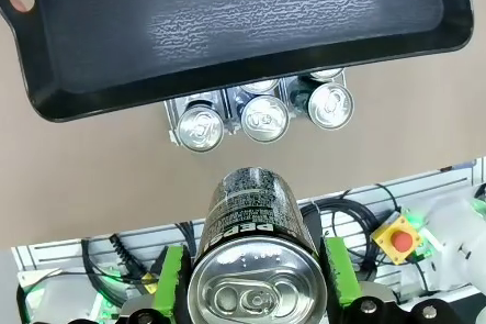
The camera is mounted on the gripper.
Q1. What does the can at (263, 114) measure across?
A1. around 0.051 m

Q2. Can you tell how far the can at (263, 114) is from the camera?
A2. around 0.421 m

